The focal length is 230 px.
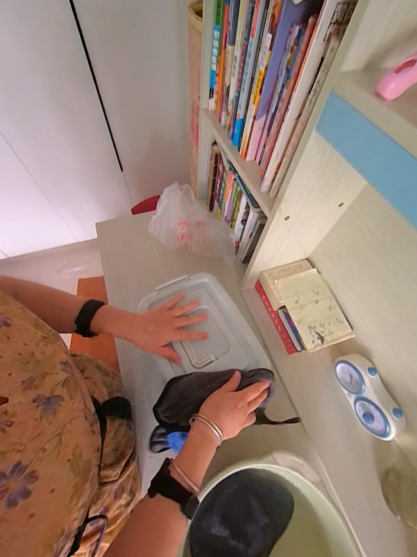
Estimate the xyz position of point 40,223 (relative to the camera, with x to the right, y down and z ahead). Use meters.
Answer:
(-1.059, -0.349, 1.420)

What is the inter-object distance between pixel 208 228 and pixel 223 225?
48 millimetres

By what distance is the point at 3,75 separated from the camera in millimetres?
977

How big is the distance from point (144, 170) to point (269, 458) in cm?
137.5

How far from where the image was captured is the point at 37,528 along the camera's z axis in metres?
0.171

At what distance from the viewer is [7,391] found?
219 mm

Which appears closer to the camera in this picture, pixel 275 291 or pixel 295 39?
pixel 295 39

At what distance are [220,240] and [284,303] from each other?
0.264 meters

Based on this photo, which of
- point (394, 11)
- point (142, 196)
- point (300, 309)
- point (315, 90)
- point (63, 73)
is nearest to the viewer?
point (394, 11)

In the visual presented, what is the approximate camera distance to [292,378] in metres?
0.596

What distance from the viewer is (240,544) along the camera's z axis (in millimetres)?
396

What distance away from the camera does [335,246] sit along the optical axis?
1.822 ft

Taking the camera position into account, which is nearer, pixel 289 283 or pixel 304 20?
pixel 304 20

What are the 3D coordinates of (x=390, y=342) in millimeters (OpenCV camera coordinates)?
(384, 134, 476)

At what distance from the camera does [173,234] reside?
2.210ft

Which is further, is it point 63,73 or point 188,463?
point 63,73

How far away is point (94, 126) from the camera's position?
3.714ft

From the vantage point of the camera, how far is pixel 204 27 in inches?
23.05

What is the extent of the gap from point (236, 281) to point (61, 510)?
624 millimetres

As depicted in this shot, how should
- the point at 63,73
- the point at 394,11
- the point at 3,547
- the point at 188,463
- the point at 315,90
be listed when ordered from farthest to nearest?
the point at 63,73
the point at 188,463
the point at 315,90
the point at 394,11
the point at 3,547

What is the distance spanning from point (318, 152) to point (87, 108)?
1217 millimetres

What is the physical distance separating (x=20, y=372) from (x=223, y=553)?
0.464m

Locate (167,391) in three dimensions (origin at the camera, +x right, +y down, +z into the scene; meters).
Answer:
(-0.074, 0.206, 0.412)
